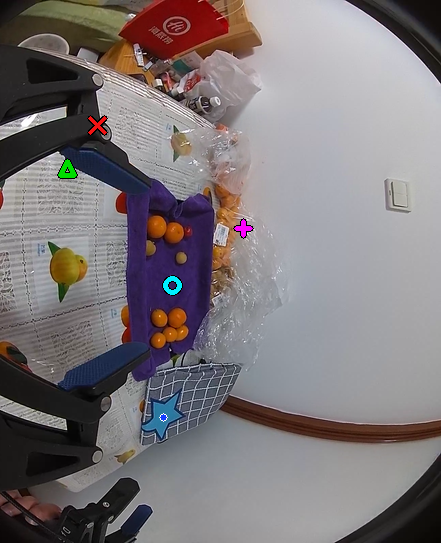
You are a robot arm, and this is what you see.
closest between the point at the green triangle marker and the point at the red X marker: The point at the red X marker.
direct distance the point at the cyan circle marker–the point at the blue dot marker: 13.8in.
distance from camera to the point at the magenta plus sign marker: 22.4in.
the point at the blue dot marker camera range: 17.1in.
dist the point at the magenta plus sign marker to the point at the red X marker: 21.0in.
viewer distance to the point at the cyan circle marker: 17.8in.
